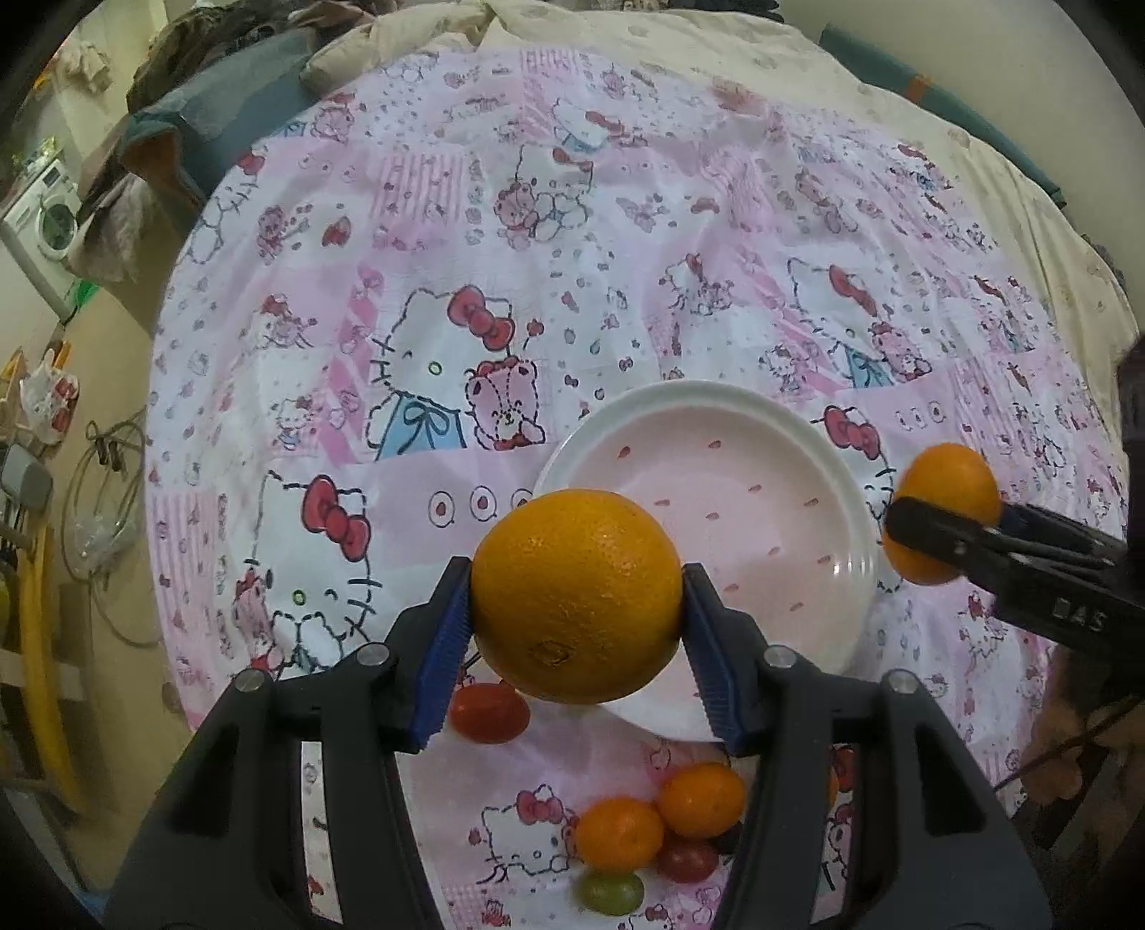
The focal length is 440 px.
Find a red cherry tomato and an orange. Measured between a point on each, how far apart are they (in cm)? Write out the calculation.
Red cherry tomato: pixel (489, 712), depth ≈ 17.2 cm
Orange: pixel (576, 595), depth ≈ 9.6 cm
Offset across the image ≈ 9.2 cm
Depth offset = 17.2 − 9.6 = 7.6 cm
Straight-line distance = √(offset across the image² + depth offset²) = √(9.2² + 7.6²) = 11.9 cm
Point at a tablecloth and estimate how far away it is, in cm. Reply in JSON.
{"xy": [401, 237], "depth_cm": 30.6}
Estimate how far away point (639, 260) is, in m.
0.309
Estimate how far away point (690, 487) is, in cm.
25.2
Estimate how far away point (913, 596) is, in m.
0.216
